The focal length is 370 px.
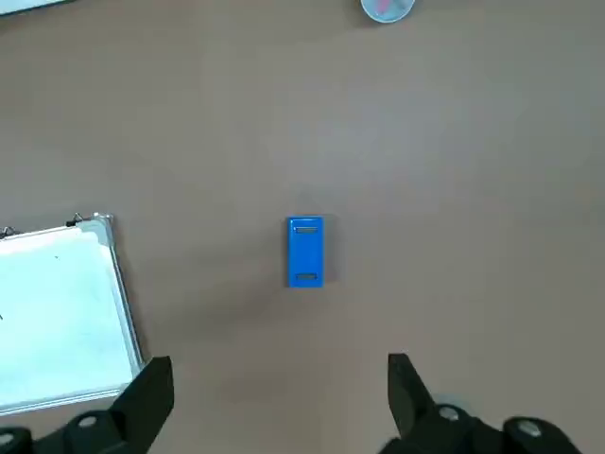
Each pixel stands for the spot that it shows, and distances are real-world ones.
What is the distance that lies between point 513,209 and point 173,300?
0.569m

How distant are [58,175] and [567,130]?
2.645ft

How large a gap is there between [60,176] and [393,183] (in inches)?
20.99

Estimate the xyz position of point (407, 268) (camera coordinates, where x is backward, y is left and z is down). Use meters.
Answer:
(-0.590, -0.168, 0.064)

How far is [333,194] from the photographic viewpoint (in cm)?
57.9

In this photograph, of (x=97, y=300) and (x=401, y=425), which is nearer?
(x=401, y=425)

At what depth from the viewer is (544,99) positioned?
558mm

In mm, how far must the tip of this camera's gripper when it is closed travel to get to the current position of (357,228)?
443

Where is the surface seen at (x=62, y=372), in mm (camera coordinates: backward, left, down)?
(-610, 405, 241)

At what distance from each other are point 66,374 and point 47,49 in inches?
20.61

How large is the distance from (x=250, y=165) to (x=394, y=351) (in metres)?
0.384

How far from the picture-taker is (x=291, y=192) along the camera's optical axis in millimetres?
580

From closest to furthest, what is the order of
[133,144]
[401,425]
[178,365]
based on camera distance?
1. [401,425]
2. [133,144]
3. [178,365]

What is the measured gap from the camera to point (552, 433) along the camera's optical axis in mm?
87

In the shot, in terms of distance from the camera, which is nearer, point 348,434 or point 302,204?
point 302,204

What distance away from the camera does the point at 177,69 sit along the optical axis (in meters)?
0.562

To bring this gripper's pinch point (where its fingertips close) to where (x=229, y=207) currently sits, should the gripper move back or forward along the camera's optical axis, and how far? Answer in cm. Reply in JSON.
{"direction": "forward", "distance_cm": 42.8}

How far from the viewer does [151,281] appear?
23.59 inches

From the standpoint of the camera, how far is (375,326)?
60.2 centimetres

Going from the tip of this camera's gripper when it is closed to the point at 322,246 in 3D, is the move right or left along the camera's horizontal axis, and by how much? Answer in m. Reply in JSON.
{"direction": "right", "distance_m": 0.037}

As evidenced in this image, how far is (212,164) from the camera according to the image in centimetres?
57.7

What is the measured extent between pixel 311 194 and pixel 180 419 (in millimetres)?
446

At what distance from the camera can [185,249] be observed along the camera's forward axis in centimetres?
59.3

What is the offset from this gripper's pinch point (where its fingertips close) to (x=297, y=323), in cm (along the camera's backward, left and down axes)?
(-44.8, 0.2, 10.1)

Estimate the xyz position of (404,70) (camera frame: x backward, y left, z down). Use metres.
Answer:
(-0.557, -0.153, -0.242)

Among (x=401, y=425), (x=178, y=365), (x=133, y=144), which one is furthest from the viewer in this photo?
(x=178, y=365)
